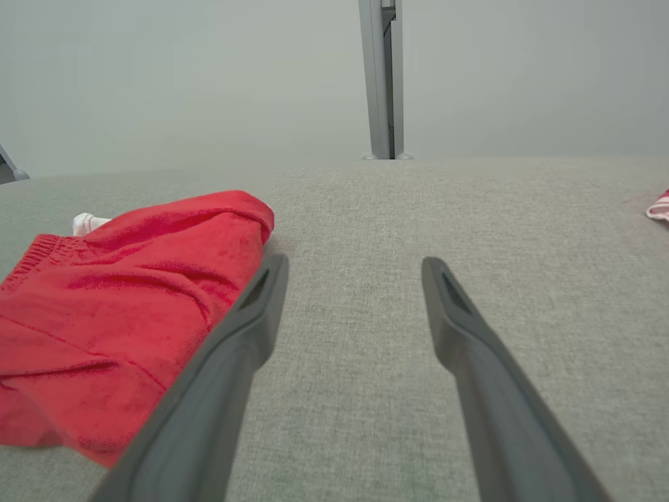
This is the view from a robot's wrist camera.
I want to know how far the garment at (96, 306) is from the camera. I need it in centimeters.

Roughly 16.7 cm from the viewpoint.

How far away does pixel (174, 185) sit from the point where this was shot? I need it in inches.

About 15.3 in.

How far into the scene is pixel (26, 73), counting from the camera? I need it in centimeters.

Looks like 74.2 cm.

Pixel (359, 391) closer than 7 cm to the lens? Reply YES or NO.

NO

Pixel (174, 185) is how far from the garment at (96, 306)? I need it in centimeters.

I'd say 25.1 cm.

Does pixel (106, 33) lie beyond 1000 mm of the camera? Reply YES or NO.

NO

